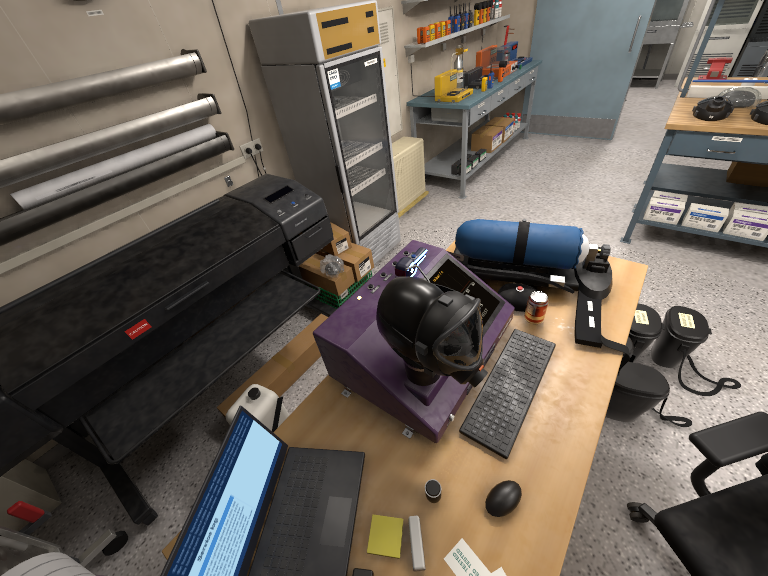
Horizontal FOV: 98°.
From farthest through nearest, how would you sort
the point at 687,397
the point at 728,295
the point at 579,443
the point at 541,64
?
the point at 541,64
the point at 728,295
the point at 687,397
the point at 579,443

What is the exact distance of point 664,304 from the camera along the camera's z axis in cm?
213.9

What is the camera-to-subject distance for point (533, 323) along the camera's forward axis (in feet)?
3.954

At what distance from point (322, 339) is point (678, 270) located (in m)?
2.629

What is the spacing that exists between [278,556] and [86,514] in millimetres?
1511

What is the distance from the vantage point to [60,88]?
4.342ft

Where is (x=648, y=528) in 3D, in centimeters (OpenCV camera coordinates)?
(103.4, 94.1, 132.0)

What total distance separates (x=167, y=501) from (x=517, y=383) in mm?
1714

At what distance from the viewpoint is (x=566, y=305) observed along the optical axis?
1267mm

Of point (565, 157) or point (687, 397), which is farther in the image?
point (565, 157)

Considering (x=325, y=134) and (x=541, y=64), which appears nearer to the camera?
(x=325, y=134)

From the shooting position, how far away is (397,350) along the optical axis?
2.679ft

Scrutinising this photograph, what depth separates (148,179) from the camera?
1.659m

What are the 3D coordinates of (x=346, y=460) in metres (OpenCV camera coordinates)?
(-0.103, 0.472, 0.923)

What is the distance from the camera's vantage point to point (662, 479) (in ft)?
4.713

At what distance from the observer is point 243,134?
2076 mm

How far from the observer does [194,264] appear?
1530 mm

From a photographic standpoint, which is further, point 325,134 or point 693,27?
point 693,27

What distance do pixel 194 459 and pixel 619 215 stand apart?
11.753 feet

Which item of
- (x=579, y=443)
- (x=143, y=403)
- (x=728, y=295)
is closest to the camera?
(x=579, y=443)

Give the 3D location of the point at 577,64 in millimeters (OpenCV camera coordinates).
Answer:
(2225, -2569, 3882)

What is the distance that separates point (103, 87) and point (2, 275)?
91.0cm

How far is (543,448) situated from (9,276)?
2174mm
